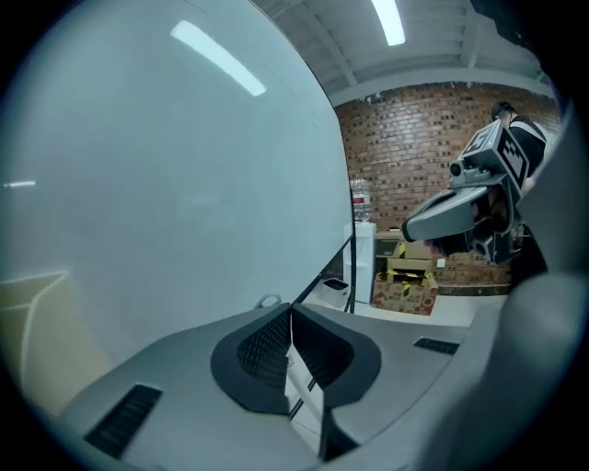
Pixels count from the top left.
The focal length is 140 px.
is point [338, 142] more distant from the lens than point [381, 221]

no

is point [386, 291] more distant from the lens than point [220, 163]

yes

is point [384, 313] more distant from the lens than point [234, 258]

yes

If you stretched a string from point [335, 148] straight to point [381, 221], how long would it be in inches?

about 46.7 in

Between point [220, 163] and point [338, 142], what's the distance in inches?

about 31.8 in

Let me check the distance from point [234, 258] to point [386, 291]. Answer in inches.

about 57.7 in

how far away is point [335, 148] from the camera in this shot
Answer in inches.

about 24.5 in

